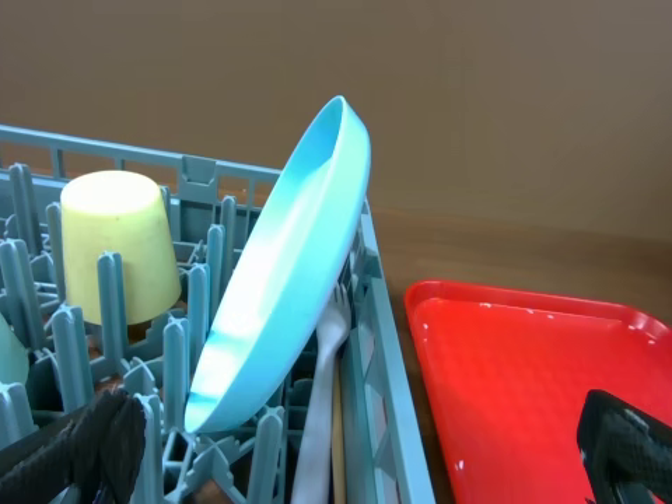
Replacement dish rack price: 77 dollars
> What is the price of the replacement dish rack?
77 dollars
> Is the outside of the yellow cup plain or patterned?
Plain
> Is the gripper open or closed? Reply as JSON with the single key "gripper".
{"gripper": "open"}
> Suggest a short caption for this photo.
Dish rack beside a red tray
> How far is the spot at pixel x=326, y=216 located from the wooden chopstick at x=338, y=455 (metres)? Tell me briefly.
Just about 0.159m.
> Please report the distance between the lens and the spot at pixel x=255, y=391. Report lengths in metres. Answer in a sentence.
It's 0.177m away.
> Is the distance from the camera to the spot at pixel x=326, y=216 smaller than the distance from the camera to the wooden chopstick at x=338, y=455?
yes
